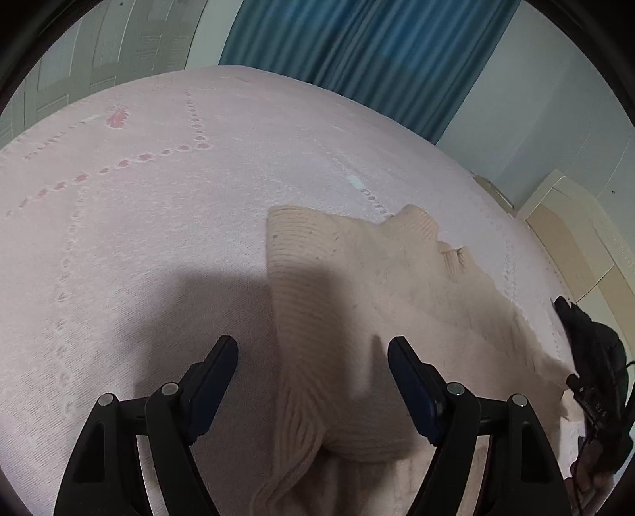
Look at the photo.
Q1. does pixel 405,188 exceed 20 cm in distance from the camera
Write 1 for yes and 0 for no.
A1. 1

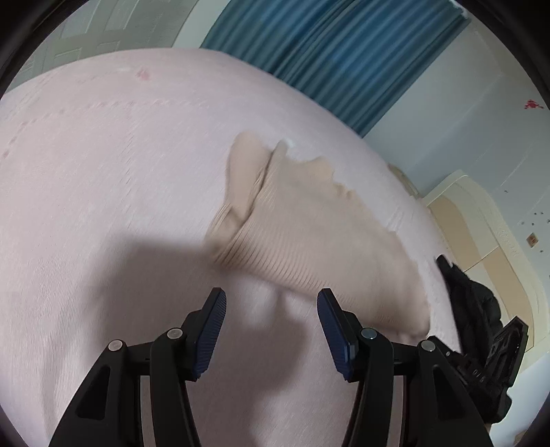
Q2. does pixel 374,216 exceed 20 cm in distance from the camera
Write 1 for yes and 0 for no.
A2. 1

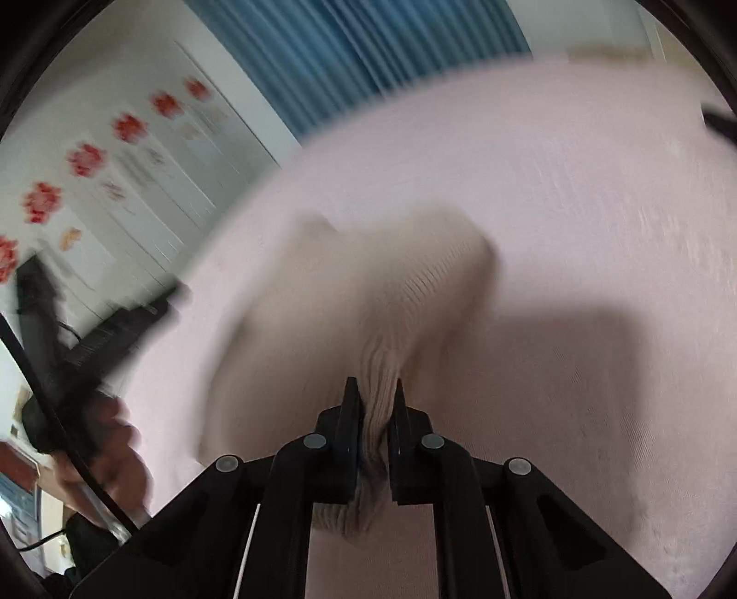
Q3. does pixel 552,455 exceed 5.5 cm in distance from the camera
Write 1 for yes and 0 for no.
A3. 1

